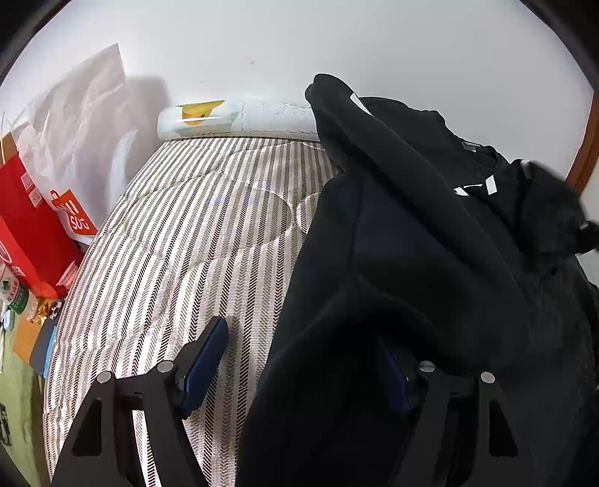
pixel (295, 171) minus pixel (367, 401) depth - 12 centimeters
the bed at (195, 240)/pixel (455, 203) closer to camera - pixel (455, 203)
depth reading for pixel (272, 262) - 15 centimeters
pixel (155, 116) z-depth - 24 centimeters
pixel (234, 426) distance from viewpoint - 9 centimeters
